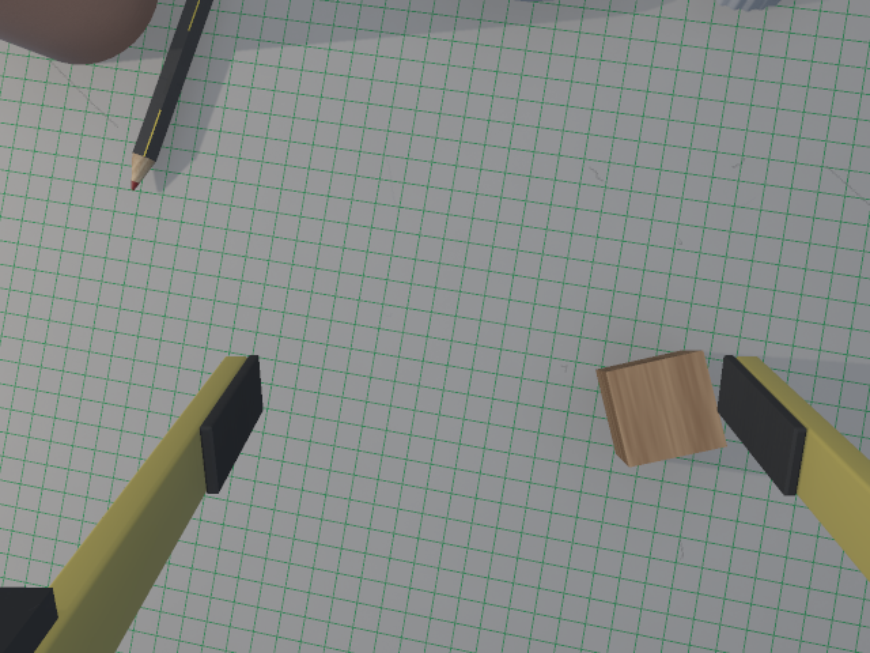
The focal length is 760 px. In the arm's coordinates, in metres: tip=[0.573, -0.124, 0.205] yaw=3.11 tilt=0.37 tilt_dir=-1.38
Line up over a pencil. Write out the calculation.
Pencil: at (169, 87)
Where the gripper would land: (497, 370)
Gap right in the picture ≈ -0.125 m
Gap up in the picture ≈ 0.107 m
Picture right, in the arm's axes = (cos(yaw), sin(yaw)) = (cos(3.11), sin(3.11)) = (-1.000, 0.032)
Picture up, in the arm's axes = (-sin(yaw), cos(yaw)) = (-0.032, -1.000)
Move = gap right * picture right + gap up * picture up = -0.125 * (-1.000, 0.032) + 0.107 * (-0.032, -1.000) = (0.122, -0.111) m
Goal = tip + move = (0.573, -0.124) + (0.122, -0.111) = (0.695, -0.235) m
Distance to move = sqrt(0.122^2 + (-0.111)^2) = 0.165 m
Lined up already (within 0.02 m)? 0.165 >= 0.02, so no
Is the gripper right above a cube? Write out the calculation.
Cube: at (661, 407)
Where the gripper would land: (497, 370)
Gap right in the picture ≈ 0.053 m
Gap up in the picture ≈ -0.010 m
Picture right, in the arm's axes = (cos(yaw), sin(yaw)) = (cos(3.11), sin(3.11)) = (-1.000, 0.032)
Picture up, in the arm's axes = (-sin(yaw), cos(yaw)) = (-0.032, -1.000)
Move = gap right * picture right + gap up * picture up = 0.053 * (-1.000, 0.032) + (-0.010) * (-0.032, -1.000) = (-0.053, 0.012) m
Goal = tip + move = (0.573, -0.124) + (-0.053, 0.012) = (0.520, -0.112) m
Distance to move = sqrt((-0.053)^2 + 0.012^2) = 0.054 m
Lined up (within 0.02 m)? 0.054 >= 0.02, so no
